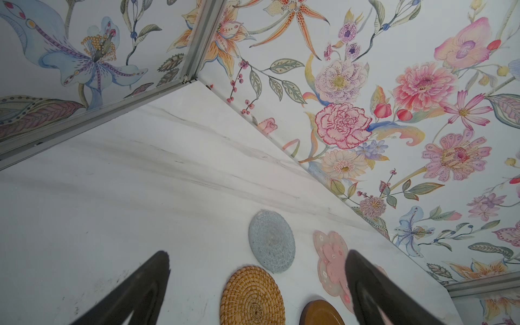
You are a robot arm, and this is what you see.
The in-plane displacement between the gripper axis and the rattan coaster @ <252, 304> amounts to 0.6 centimetres to the left and 20.5 centimetres down.
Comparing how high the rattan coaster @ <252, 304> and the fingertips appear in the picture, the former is lower.
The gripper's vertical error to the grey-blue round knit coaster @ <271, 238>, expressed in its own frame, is 19.7 centimetres down.
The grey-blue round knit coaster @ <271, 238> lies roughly 27.2 centimetres from the fingertips.
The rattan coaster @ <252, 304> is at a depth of 26.2 centimetres.
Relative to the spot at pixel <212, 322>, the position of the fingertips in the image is higher.
